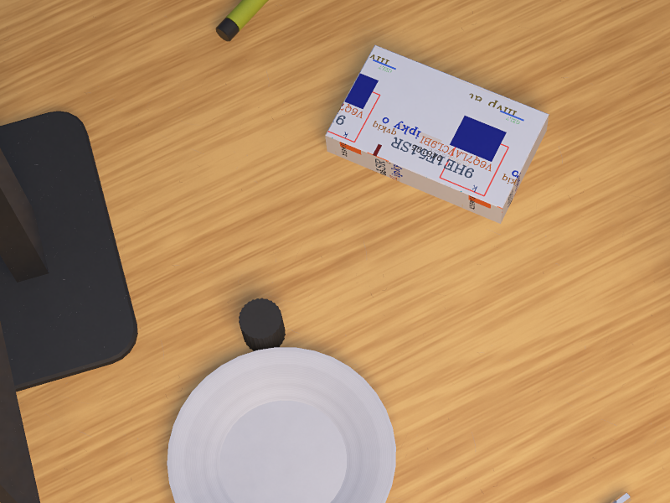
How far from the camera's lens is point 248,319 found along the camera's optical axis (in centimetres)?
117.5

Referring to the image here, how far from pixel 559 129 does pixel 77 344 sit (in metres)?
0.41

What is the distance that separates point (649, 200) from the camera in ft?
4.03

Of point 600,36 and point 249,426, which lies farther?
point 600,36

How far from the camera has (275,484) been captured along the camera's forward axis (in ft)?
3.78

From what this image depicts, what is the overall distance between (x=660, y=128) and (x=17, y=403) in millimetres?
539

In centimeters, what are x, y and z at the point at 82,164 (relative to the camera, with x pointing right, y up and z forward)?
(-19.8, 6.8, 125.8)

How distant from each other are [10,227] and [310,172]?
24.5 centimetres

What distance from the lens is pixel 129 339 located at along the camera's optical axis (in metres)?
1.20

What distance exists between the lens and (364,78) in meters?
1.25

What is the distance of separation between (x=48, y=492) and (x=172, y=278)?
18.6 cm

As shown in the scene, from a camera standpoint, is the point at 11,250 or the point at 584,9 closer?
the point at 11,250

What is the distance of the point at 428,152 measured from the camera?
1224 mm

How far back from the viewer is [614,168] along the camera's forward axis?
48.91 inches

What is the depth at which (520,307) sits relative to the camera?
1201mm

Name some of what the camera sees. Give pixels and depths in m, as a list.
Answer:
- cap (261, 324): 1.172 m

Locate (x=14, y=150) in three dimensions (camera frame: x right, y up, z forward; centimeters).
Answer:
(-25.3, 8.0, 126.6)
